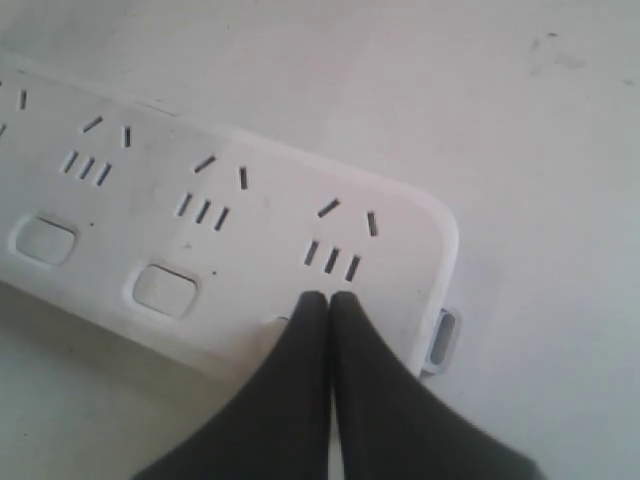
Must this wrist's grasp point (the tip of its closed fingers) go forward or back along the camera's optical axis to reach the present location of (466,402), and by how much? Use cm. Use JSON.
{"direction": "forward", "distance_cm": 2.4}

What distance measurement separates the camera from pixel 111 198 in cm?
13.5

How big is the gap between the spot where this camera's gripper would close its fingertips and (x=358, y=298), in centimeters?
1.6

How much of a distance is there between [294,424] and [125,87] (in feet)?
0.49

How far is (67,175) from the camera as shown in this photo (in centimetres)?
13.9

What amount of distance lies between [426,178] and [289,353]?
0.09m

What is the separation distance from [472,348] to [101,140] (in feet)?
0.41

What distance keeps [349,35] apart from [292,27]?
0.072 ft

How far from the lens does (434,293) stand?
12.2 cm

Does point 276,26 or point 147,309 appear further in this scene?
point 276,26

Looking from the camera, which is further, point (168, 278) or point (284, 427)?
point (168, 278)

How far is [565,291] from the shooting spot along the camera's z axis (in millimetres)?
151

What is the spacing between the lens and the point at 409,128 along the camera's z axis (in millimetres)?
173

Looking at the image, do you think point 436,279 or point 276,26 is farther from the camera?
point 276,26

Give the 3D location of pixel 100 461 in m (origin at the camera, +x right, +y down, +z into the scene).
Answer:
(-0.062, 0.069, 0.142)

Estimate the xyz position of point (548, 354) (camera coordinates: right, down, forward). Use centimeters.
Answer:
(6.7, 3.9, 14.5)

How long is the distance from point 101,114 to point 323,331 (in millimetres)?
94

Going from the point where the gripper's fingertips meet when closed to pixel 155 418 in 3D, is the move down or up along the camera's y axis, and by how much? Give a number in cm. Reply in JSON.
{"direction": "down", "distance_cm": 2.6}

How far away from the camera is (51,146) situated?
5.63 inches

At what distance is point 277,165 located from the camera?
0.14 metres

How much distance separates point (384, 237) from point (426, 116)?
0.07 meters

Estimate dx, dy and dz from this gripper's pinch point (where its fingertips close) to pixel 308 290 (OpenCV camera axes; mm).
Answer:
(-2, -14, 3)

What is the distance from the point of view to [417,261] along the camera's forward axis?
0.407ft

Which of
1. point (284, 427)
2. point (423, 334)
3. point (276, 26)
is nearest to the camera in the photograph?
point (284, 427)

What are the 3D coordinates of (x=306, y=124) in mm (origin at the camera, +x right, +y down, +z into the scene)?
(-4, -34, 173)

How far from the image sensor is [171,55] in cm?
18.6

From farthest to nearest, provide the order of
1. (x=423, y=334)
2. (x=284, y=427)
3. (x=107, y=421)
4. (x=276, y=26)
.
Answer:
(x=276, y=26) → (x=107, y=421) → (x=423, y=334) → (x=284, y=427)
